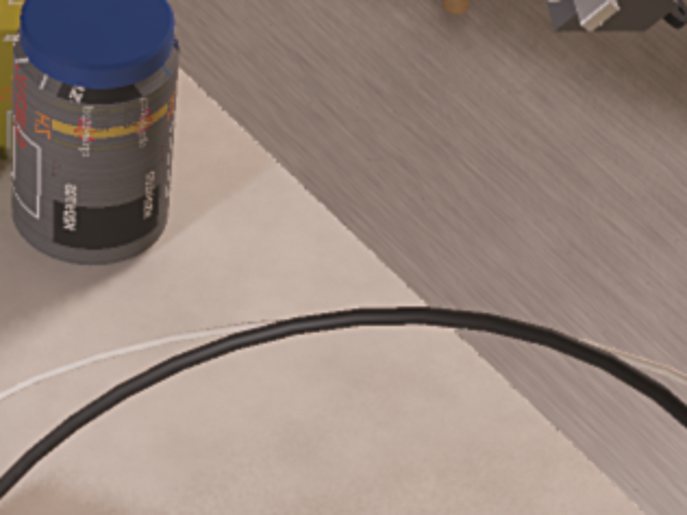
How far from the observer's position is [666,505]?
97.75 inches

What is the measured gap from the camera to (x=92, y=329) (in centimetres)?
129.9

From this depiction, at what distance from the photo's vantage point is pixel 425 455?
4.145 feet

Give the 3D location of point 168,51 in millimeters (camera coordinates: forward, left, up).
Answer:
(1259, 81, 96)

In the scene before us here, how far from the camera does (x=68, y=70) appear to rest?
123.8cm

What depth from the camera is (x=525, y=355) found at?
2.599 meters

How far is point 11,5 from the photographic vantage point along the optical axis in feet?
4.357

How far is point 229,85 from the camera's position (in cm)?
283.2

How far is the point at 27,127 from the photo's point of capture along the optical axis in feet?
4.185

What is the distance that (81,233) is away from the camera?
1306 millimetres
